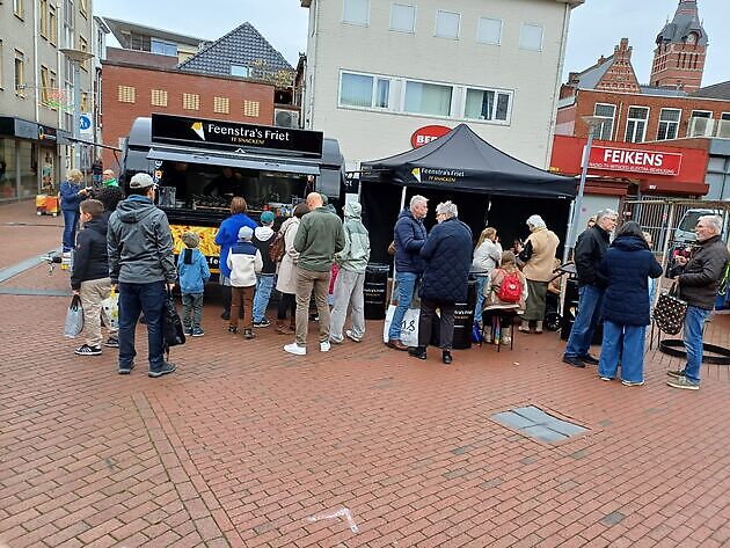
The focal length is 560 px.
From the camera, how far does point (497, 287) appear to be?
23.6ft

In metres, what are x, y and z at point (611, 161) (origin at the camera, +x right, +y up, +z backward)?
(10.52, 4.80, -24.08)

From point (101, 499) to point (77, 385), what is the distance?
1989 millimetres

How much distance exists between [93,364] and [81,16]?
35040mm

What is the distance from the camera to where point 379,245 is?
11.4 metres

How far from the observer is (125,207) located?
516 centimetres

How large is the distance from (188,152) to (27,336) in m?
3.50

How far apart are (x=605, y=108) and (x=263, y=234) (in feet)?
98.3

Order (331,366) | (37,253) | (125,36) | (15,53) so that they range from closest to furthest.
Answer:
(331,366), (37,253), (15,53), (125,36)

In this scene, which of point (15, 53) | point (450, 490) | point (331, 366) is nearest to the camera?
point (450, 490)

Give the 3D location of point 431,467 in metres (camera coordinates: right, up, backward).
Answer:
(0.48, -1.39, -4.05)

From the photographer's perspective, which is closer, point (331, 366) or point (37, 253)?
point (331, 366)

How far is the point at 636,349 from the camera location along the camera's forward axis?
617cm

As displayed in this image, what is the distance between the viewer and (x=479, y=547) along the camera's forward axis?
3.18 metres

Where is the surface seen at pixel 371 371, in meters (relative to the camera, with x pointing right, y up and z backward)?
(0.07, -1.05, -6.05)

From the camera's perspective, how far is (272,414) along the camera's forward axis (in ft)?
15.6

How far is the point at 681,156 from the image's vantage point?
24.7m

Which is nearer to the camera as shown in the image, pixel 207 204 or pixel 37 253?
pixel 207 204

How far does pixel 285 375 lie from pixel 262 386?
383 millimetres

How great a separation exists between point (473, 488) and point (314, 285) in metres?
3.29

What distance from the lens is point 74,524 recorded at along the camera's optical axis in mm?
3145

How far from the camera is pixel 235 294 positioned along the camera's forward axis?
7004 mm

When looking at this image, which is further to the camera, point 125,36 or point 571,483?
point 125,36
